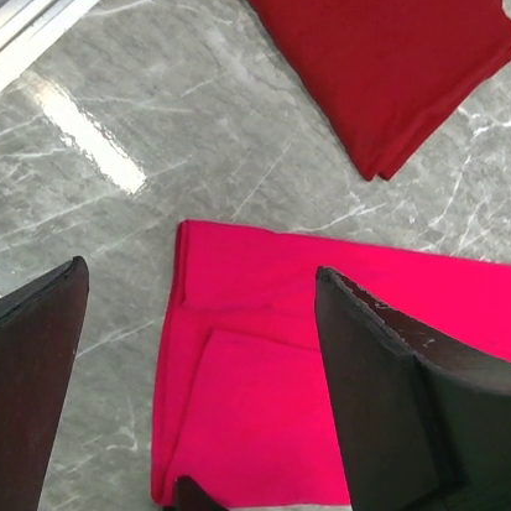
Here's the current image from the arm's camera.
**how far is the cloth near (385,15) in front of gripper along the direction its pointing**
32.7 cm

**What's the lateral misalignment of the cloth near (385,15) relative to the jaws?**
14.7 cm to the right

